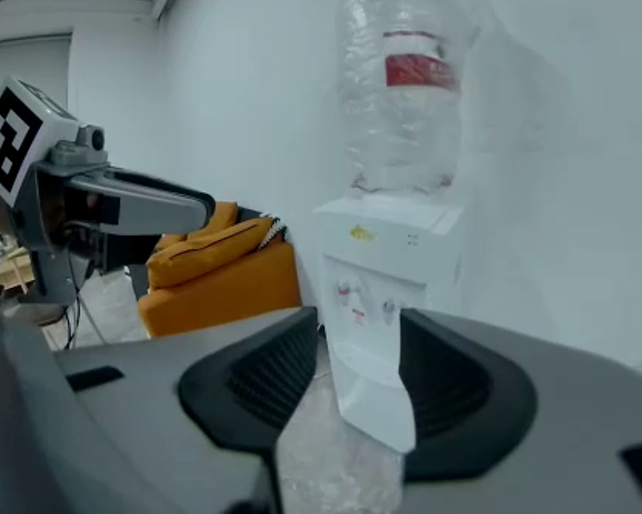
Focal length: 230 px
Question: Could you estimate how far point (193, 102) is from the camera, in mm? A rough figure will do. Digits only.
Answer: 1465

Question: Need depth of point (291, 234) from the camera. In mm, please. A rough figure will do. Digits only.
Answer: 1098

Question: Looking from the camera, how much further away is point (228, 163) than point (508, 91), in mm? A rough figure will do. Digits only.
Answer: 963

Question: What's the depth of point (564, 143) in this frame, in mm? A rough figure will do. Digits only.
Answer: 302

